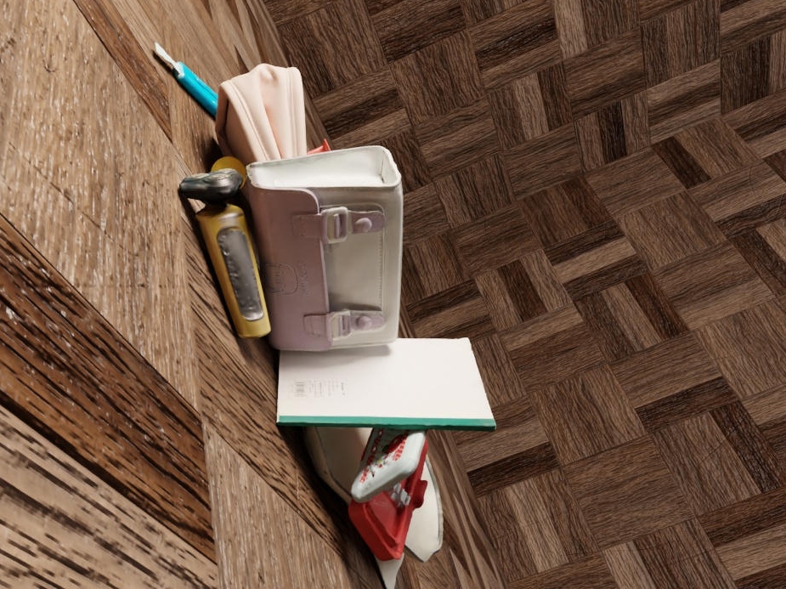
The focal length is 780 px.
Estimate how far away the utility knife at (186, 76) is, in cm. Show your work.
Opposite edges: (154, 45), (217, 108)
Physical span across the view ≈ 10.9 cm
Apparent span = √((217 - 154)² + (108 - 45)²) = 89 px
Distance = focal length × physical span / apparent span = 780 × 10.9 / 89 = 95.5 cm
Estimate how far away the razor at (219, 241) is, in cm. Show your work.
Opposite edges: (212, 170), (242, 338)
Physical span across the view ≈ 15.9 cm
Apparent span = √((242 - 212)² + (338 - 170)²) = 171 px
Distance = focal length × physical span / apparent span = 780 × 15.9 / 171 = 72.5 cm
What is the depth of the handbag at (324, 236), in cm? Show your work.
Opposite edges: (325, 151), (325, 350)
Physical span across the view ≈ 20.0 cm
Apparent span = 350 - 151 = 199 px
Distance = focal length × physical span / apparent span = 780 × 20.0 / 199 = 78.4 cm
